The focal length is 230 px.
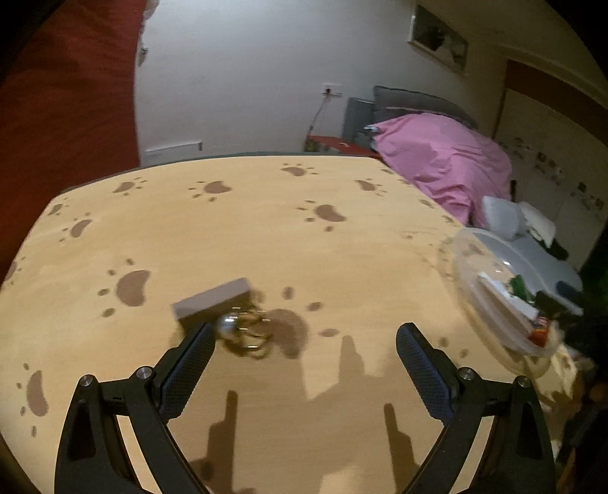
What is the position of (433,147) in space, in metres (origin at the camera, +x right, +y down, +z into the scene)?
(0.733, -0.633, 1.089)

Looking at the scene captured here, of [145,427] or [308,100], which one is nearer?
[145,427]

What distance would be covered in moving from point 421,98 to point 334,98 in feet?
2.546

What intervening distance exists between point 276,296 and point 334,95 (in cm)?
182.4

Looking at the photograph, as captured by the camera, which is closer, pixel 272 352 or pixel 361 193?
pixel 272 352

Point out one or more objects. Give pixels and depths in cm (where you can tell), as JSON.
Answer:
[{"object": "paw-print table", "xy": [266, 236], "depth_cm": 25.2}, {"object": "small grey block", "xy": [213, 304], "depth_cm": 14.9}, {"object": "clear bowl", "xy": [467, 266]}]

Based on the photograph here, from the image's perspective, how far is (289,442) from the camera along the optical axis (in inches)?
4.41

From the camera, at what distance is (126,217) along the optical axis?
0.242 meters

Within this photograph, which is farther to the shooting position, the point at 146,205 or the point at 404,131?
the point at 404,131

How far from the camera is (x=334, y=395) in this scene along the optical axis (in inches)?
5.50

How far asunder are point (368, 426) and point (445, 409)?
0.092 metres

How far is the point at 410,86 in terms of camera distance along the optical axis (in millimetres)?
1582

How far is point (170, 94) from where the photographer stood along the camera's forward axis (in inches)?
40.52

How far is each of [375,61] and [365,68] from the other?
0.418 feet

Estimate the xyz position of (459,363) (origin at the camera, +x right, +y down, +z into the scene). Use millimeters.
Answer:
(141, 96, 164)

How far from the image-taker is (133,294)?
6.57 inches

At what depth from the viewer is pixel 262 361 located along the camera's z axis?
15.2 cm

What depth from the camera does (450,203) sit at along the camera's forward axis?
1.040 m
